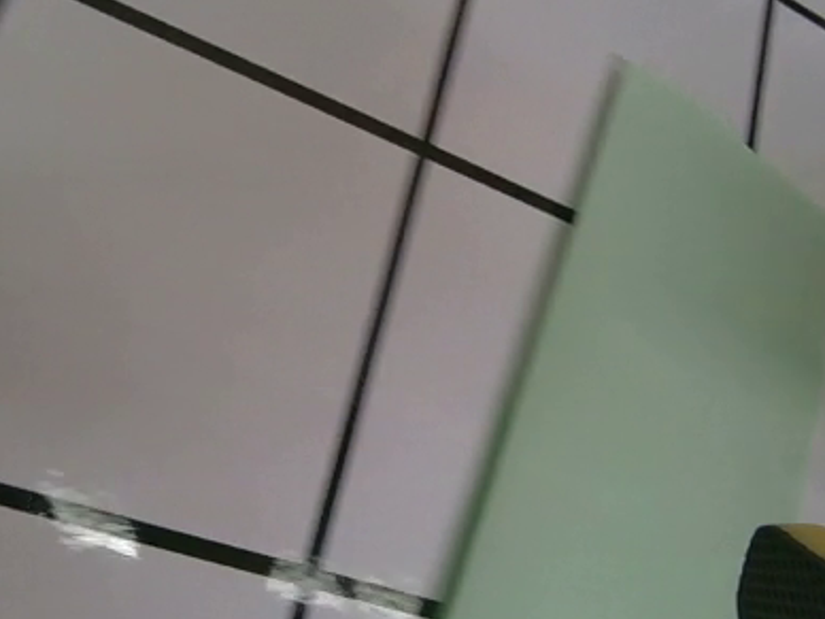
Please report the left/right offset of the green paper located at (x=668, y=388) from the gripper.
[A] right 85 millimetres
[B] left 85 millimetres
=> [A]
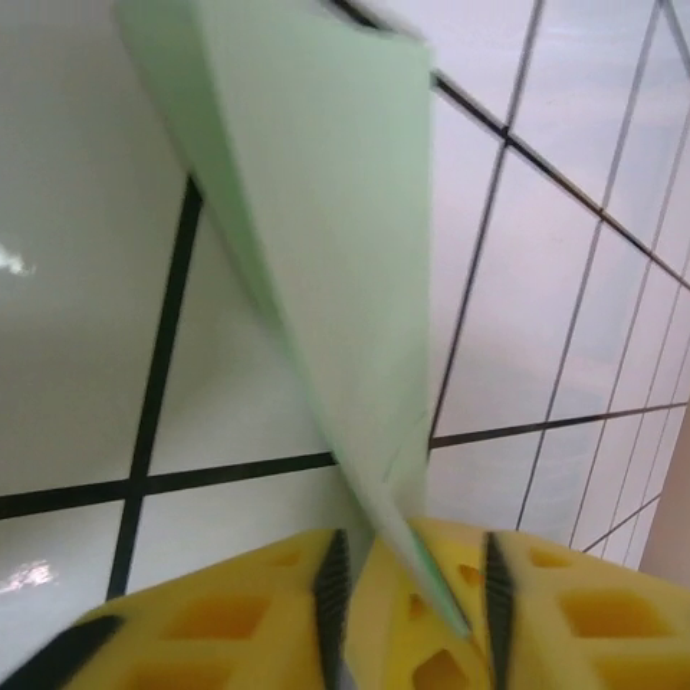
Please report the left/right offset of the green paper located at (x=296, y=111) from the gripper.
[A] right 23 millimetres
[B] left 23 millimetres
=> [B]
